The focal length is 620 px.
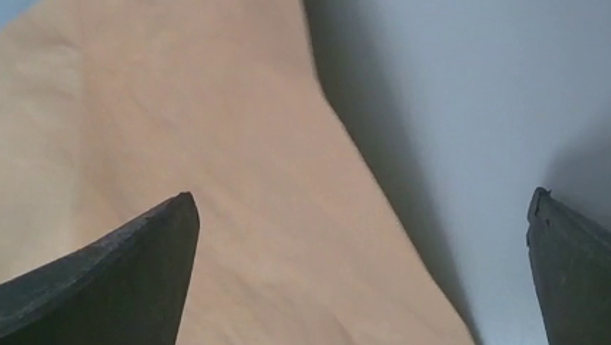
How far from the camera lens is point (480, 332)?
0.561 feet

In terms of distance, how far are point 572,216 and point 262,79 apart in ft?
0.390

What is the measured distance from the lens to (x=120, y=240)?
0.376 feet

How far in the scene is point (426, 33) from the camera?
0.158m

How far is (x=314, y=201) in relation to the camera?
0.206 meters

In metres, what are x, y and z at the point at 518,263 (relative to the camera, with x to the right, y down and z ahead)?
(0.053, 0.023, 0.152)

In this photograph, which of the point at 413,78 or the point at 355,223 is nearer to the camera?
the point at 413,78

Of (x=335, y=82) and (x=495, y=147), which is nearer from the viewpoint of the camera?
(x=495, y=147)

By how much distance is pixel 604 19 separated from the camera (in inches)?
4.61

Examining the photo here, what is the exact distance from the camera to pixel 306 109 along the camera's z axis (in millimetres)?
198

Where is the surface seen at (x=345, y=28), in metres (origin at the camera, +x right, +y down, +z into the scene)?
(0.012, -0.043, 0.183)

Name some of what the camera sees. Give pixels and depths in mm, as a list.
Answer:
- paper (187,78): 238 mm

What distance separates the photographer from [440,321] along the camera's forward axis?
17.9cm

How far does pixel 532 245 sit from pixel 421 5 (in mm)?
66

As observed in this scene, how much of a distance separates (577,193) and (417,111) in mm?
50

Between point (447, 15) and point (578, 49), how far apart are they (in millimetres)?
37

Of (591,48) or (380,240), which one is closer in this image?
(591,48)

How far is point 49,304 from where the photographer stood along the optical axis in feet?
0.286
